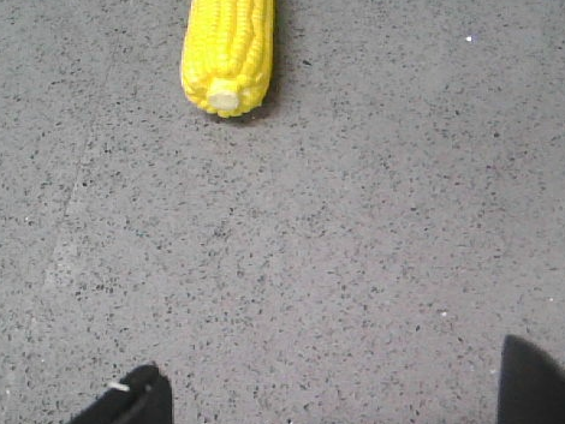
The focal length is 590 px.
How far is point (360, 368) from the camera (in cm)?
27.4
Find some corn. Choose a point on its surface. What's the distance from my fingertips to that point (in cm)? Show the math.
Where the fingertips would meet: at (343, 404), depth ≈ 11.7 cm
Corn: at (226, 66), depth ≈ 31.5 cm
Ahead = object depth − fingertip depth = 31.5 − 11.7 = 19.8 cm
Right of the fingertips ≈ -5.7 cm
Down from the fingertips ≈ -12.5 cm
Distance = √(ahead² + right² + down²) = √(19.8² + (-5.7)² + (-12.5)²) = 24.1 cm
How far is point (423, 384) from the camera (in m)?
0.270
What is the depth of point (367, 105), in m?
0.356
